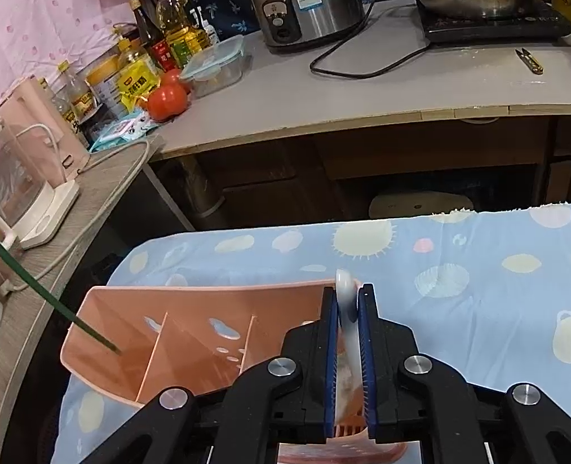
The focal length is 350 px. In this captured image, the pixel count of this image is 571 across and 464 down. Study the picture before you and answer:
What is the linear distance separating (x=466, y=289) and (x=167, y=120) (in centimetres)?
66.7

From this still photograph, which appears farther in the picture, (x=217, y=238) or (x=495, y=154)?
(x=495, y=154)

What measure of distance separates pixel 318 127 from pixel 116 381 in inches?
15.48

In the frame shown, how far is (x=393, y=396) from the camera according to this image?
0.067m

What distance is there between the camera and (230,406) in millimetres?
64

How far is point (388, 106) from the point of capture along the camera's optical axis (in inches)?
16.92

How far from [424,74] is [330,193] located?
0.340 meters

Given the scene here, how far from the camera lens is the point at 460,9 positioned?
0.449 m

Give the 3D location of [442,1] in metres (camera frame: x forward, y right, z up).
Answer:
(0.464, 0.255, 0.400)

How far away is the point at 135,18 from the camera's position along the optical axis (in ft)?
2.751

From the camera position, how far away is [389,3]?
2.621ft

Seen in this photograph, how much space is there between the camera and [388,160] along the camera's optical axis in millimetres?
590

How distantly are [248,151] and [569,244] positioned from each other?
1.923 ft

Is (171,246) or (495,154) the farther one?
(495,154)

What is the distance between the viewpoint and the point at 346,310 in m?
0.119

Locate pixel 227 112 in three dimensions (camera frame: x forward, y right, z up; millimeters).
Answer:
(602, -110, 212)

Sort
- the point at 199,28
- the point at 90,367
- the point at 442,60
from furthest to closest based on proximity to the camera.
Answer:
the point at 199,28
the point at 442,60
the point at 90,367

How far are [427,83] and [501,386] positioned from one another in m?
0.409

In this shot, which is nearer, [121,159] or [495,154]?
[495,154]

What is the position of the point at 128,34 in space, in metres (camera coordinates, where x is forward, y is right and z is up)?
(0.853, -0.498, 0.570)

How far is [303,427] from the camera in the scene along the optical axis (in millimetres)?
63

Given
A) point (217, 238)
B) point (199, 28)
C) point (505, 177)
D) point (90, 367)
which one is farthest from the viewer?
point (199, 28)

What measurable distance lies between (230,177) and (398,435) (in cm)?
73.5
